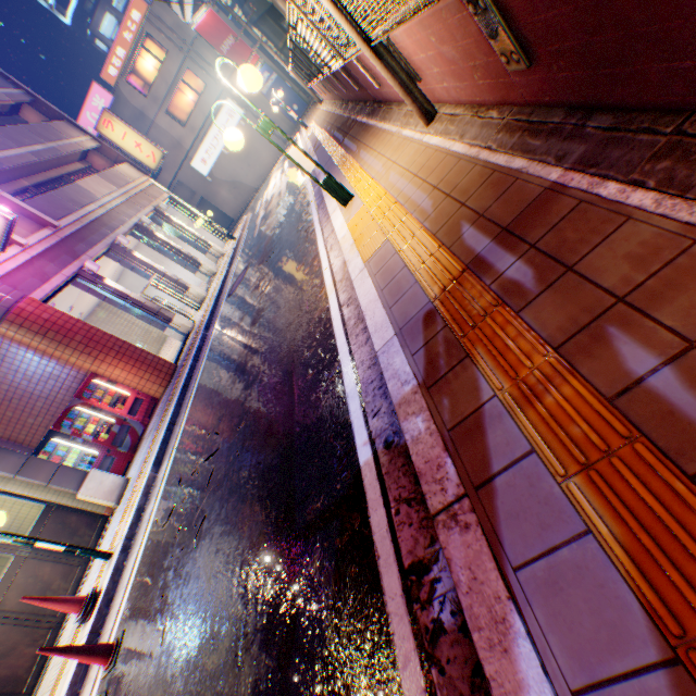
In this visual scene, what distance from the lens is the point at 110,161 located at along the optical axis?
20312mm

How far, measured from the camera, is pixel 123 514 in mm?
7176

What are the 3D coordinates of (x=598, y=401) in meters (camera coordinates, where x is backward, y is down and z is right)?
(-1.39, 0.22, 1.00)

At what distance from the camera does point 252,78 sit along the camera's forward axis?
429 cm

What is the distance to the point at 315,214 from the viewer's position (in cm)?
810

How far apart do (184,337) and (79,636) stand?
34.9 ft

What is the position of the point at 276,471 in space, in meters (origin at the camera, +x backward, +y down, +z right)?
(-3.58, 1.27, -0.73)

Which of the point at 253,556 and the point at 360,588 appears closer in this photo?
the point at 360,588

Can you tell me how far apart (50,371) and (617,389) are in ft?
44.2

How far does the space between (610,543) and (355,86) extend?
921 centimetres

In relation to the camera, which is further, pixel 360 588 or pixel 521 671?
pixel 360 588

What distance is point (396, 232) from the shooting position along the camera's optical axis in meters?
3.64

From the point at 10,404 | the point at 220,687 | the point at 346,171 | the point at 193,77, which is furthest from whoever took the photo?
the point at 193,77

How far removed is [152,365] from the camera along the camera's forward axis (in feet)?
37.8

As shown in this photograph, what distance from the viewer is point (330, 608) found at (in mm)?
2193

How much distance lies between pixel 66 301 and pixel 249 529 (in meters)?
15.3

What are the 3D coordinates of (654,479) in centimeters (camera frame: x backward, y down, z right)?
(-115, 43, 101)

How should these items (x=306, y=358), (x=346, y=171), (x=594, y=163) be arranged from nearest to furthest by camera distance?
(x=594, y=163)
(x=306, y=358)
(x=346, y=171)

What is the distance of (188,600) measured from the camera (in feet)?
12.1

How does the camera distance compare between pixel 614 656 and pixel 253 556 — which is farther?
pixel 253 556

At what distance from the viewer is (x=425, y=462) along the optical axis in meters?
1.91

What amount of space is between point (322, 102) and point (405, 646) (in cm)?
2423

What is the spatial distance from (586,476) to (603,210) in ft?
4.54
